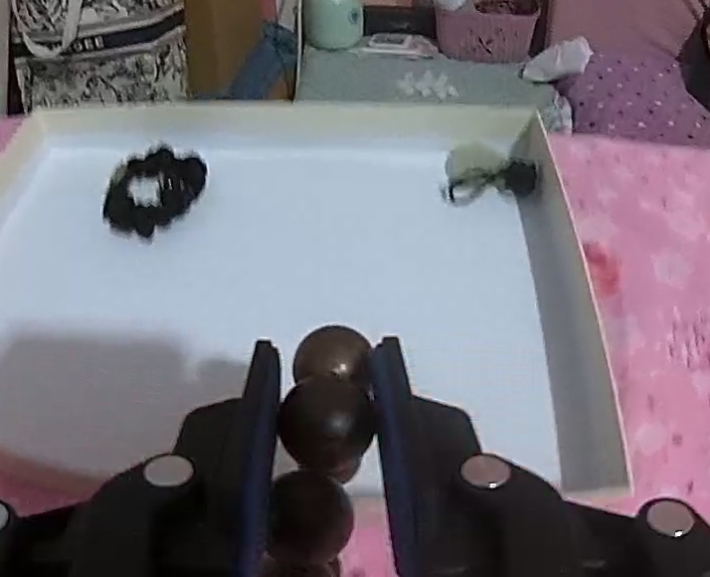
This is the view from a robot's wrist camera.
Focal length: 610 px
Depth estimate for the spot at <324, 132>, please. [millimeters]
367 millimeters
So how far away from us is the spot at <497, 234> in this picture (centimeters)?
32.8 centimeters
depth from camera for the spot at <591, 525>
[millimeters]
73 millimeters
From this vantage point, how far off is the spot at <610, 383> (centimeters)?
23.0 centimeters
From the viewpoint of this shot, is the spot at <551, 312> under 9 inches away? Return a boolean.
False
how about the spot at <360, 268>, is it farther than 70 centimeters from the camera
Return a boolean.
False
